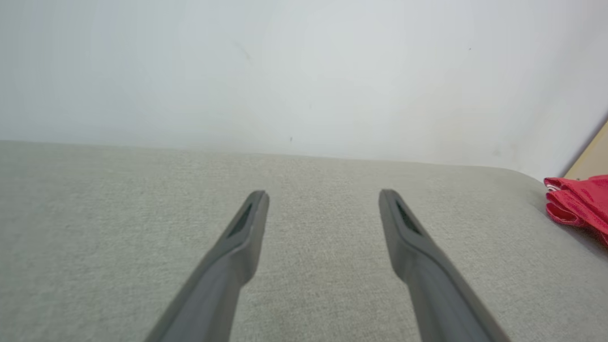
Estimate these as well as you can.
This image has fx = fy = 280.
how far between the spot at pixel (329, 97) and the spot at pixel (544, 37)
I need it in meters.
0.670 meters.

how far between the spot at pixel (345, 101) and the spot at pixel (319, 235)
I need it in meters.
0.474 meters.

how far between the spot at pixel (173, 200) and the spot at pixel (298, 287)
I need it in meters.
0.134 meters.

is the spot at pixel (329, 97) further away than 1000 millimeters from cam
No.

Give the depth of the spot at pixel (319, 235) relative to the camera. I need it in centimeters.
23.6 centimeters.

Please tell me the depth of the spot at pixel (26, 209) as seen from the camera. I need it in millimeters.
202 millimeters.

